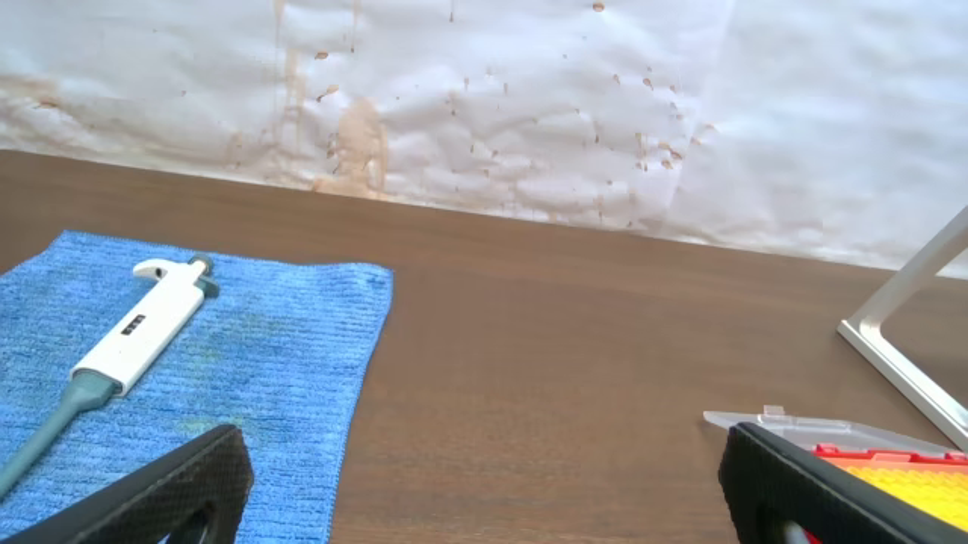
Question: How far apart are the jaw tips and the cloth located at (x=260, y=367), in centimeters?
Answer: The cloth located at (x=260, y=367) is 28.2 centimeters away.

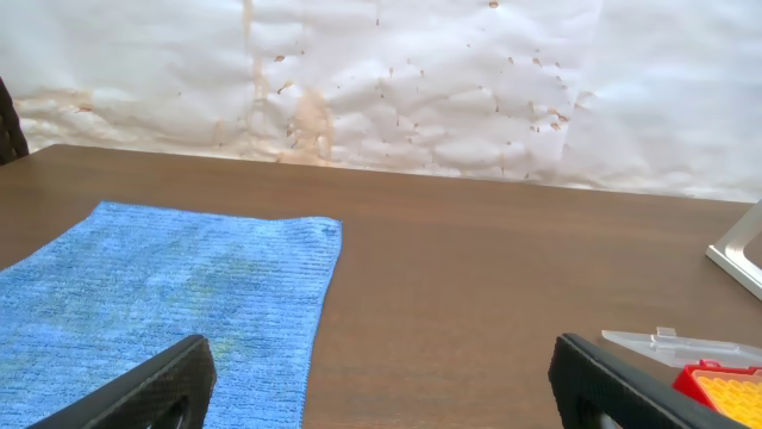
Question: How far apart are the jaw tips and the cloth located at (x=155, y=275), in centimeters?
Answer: The cloth located at (x=155, y=275) is 34.0 centimeters away.

